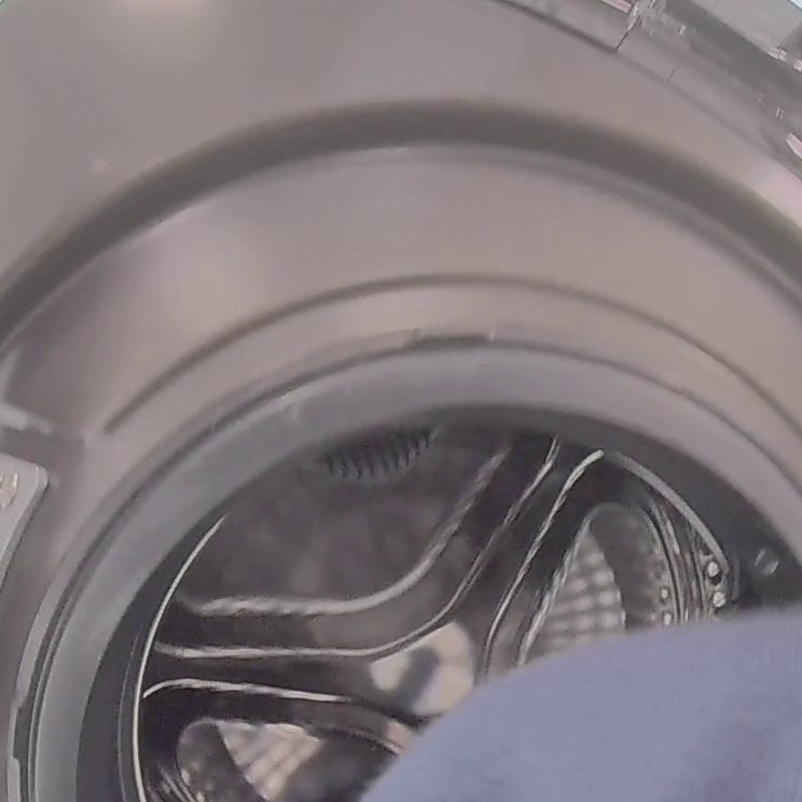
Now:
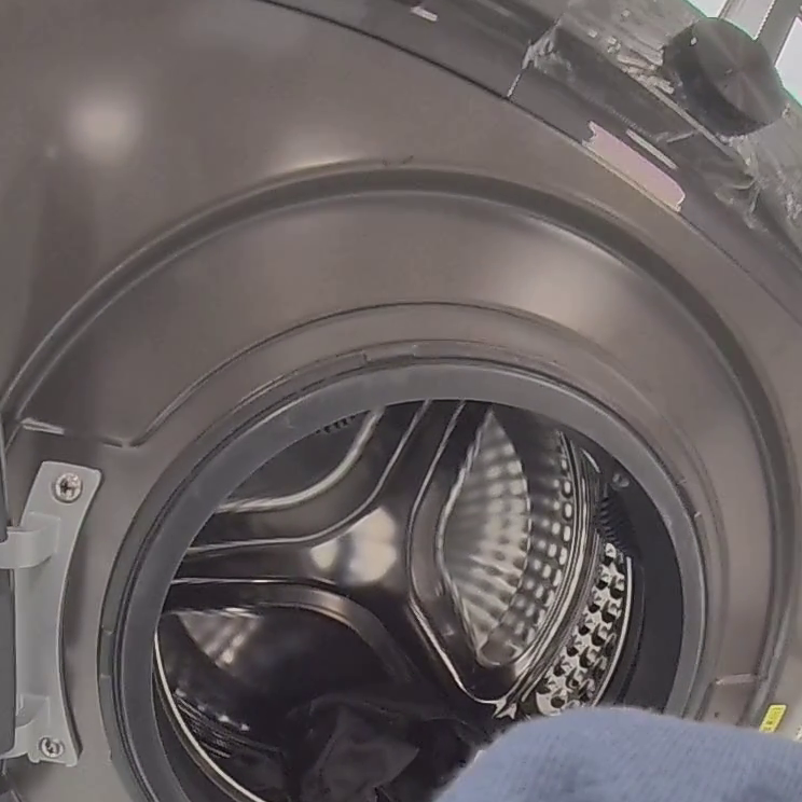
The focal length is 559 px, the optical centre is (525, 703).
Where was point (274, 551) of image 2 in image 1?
[335, 664]
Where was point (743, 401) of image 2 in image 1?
out of view
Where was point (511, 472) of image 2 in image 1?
[604, 603]
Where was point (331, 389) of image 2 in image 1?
[364, 375]
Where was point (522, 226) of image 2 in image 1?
[629, 199]
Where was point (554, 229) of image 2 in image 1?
[670, 205]
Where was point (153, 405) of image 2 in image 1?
[126, 388]
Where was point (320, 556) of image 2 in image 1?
[383, 673]
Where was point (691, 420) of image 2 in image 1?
out of view
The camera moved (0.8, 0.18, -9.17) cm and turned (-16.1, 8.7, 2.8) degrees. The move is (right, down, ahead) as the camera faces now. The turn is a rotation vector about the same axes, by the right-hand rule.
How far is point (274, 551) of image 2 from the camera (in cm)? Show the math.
Same point in image 1: (335, 664)
Lens distortion: too large to triangulate
Depth by eye ≈ 45.9 cm
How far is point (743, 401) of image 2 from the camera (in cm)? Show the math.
Same point in image 1: out of view, so can't triangulate
Depth by eye ≈ 25.8 cm
